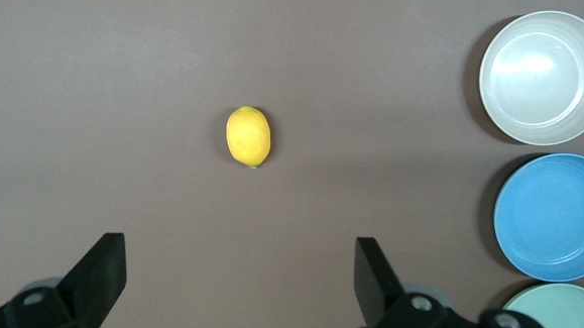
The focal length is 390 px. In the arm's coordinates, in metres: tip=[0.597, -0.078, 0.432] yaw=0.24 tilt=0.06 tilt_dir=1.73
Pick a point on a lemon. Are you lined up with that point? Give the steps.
Lemon: at (247, 126)
Spot straight below the gripper: (257, 145)
Offset right in the image ≈ -0.012 m
Offset up in the image ≈ 0.026 m
Image right, in the arm's axes = (cos(yaw), sin(yaw)) = (cos(0.24), sin(0.24)) = (0.971, 0.238)
Image up, in the arm's axes = (-sin(yaw), cos(yaw)) = (-0.238, 0.971)
Move = offset right * image right + offset up * image up = -0.012 * (0.971, 0.238) + 0.026 * (-0.238, 0.971) = (-0.018, 0.022) m
Target = tip + move = (0.597, -0.078) + (-0.018, 0.022) = (0.579, -0.056) m
Distance to move = sqrt((-0.018)^2 + 0.022^2) = 0.028 m
Lined up (within 0.02 m)? 0.028 >= 0.02, so no
